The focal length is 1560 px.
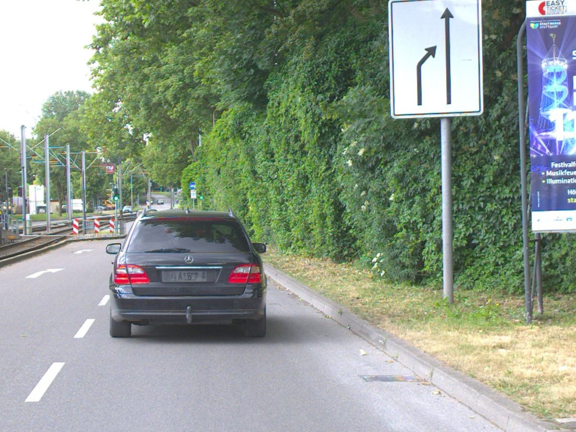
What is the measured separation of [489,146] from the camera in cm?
2349

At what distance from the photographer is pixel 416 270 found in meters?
24.9

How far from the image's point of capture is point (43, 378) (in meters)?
13.6

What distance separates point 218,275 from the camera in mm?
16498

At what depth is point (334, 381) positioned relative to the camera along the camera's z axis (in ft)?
44.7

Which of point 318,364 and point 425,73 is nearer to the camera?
point 318,364

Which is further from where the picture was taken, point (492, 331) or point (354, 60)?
point (354, 60)

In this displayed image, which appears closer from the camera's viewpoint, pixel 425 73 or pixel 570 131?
pixel 570 131

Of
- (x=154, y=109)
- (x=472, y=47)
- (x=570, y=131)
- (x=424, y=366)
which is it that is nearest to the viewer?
(x=424, y=366)

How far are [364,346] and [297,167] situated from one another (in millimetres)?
21287

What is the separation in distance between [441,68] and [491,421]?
10.6 metres

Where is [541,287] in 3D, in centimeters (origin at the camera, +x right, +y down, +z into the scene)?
(356, 99, 2208)

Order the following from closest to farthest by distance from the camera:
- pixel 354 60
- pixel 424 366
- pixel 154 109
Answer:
pixel 424 366, pixel 354 60, pixel 154 109

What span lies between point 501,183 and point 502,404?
1252cm

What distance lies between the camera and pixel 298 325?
19.8 m

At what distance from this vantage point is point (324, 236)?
118ft

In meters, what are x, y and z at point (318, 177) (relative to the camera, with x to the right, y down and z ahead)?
(0.69, -0.86, 35.46)

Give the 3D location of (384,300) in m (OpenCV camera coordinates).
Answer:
(1.37, 1.19, 22.27)

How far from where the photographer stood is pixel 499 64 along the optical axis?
23.4 meters

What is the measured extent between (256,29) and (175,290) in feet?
87.4

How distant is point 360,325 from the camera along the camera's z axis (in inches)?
763

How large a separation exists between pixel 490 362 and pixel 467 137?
10595 millimetres

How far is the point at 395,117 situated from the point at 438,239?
1954mm
